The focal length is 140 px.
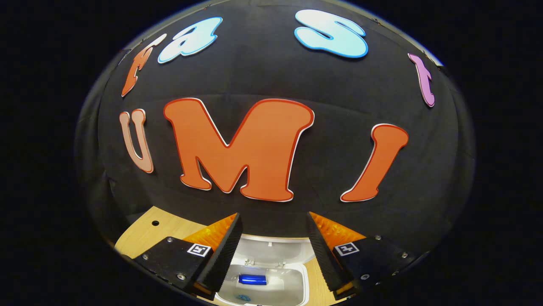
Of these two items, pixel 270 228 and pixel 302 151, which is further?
pixel 270 228

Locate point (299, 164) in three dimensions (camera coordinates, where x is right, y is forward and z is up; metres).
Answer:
(0.060, 0.302, -0.019)

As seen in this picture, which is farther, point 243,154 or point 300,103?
point 243,154

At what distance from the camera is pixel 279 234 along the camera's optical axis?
1.572ft

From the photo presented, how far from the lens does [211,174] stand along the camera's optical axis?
0.330 metres

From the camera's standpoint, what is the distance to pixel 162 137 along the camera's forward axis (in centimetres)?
28.2

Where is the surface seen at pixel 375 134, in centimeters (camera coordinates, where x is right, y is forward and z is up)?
(24.3, 24.9, 6.0)

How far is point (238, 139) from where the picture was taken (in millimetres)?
273

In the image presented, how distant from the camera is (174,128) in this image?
0.870ft

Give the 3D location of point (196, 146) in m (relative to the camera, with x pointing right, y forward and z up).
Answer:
(-0.182, 0.288, 0.027)

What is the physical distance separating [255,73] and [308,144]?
192 millimetres

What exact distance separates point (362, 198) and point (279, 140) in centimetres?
35.2

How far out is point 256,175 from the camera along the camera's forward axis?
1.046 feet

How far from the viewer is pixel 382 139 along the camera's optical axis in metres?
0.253

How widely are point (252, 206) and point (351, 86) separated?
17.32 inches

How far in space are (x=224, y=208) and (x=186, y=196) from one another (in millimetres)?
159

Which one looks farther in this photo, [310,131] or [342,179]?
[342,179]

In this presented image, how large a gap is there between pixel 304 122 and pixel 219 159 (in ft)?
0.694

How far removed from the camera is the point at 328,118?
0.245 m

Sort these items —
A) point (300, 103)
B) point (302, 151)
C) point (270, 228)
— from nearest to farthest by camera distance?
point (300, 103)
point (302, 151)
point (270, 228)

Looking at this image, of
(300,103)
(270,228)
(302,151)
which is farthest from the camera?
(270,228)

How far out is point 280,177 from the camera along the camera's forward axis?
12.52 inches

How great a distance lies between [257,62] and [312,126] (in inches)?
6.99
